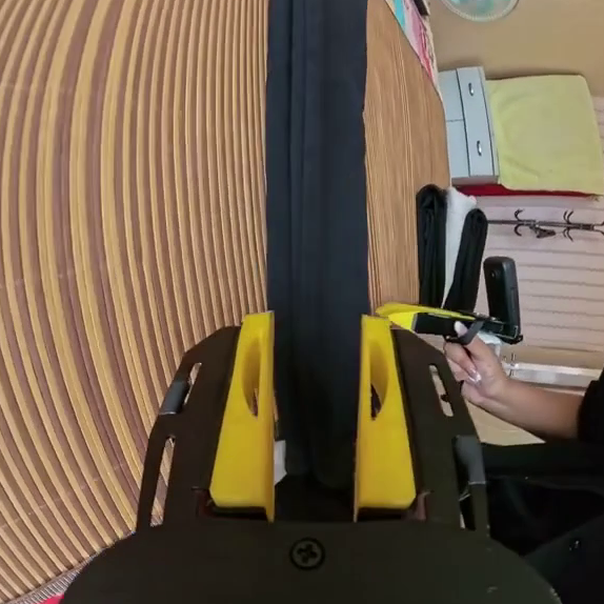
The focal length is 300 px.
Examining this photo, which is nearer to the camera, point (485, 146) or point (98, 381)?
point (98, 381)

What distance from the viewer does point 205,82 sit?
235 mm

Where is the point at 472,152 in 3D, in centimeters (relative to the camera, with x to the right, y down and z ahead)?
(138.9, -127.2, 203.9)

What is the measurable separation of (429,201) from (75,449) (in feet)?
3.03

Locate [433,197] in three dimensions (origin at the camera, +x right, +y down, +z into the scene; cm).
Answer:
(37.9, -31.2, 78.9)

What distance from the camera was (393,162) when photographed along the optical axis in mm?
609

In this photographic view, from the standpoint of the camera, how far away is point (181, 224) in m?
0.24

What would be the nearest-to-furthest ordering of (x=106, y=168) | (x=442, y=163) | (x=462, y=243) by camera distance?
(x=106, y=168), (x=462, y=243), (x=442, y=163)

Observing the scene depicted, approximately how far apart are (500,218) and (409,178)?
2.35 metres

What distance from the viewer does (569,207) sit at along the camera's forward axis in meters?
1.99

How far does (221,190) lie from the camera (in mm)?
268

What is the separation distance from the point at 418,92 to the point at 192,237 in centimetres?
100.2

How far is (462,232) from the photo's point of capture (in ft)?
2.64

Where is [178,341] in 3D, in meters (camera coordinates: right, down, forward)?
(-0.105, 0.032, 0.239)

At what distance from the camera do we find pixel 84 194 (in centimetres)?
16.7

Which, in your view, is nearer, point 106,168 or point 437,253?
point 106,168

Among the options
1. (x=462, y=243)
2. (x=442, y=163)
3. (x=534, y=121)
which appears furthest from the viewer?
(x=534, y=121)

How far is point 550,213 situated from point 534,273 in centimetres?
64.1

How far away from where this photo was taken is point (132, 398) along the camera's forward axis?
20.4 centimetres

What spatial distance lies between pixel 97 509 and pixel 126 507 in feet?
0.09

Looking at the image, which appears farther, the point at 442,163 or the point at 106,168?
the point at 442,163

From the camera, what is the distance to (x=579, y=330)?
2.24 meters
